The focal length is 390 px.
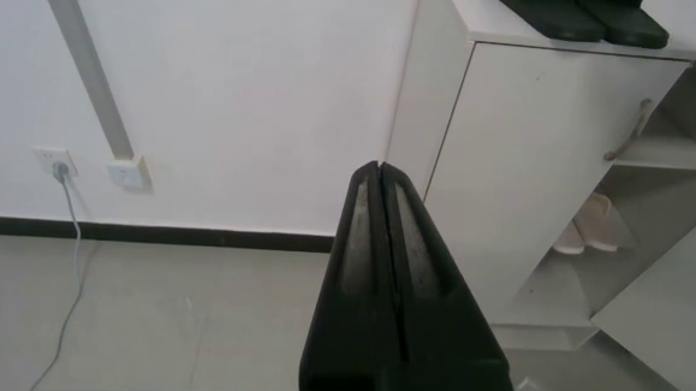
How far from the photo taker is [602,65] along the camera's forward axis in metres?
0.41

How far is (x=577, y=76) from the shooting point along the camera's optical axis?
41.9cm

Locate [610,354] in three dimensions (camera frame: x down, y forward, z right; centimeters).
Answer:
(40.6, 99.4, 67.0)

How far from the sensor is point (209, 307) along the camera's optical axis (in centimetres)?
94.1

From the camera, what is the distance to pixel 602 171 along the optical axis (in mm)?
525

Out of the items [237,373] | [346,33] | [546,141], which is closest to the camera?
[546,141]

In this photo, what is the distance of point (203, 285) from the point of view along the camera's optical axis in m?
0.97

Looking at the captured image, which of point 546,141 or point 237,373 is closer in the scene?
point 546,141

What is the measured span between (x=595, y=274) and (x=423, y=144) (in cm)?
60.9

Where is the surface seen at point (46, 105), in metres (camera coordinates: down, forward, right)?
(-0.174, 0.746, -0.583)

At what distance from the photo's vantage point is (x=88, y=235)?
100.3cm

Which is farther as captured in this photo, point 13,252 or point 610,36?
point 13,252

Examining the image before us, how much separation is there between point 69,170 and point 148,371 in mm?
474

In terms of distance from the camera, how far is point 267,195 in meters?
0.93

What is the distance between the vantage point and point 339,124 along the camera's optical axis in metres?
0.79

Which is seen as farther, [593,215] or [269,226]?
[269,226]

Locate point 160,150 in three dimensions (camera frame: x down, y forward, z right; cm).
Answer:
(-9.5, 83.0, -40.0)

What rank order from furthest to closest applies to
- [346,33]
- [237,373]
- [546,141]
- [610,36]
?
1. [237,373]
2. [346,33]
3. [546,141]
4. [610,36]

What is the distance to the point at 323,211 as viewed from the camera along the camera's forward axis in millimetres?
974

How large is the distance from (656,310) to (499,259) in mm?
368

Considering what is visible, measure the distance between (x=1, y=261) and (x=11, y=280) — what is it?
0.07 meters

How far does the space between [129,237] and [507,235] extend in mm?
908

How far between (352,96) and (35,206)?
2.685 ft
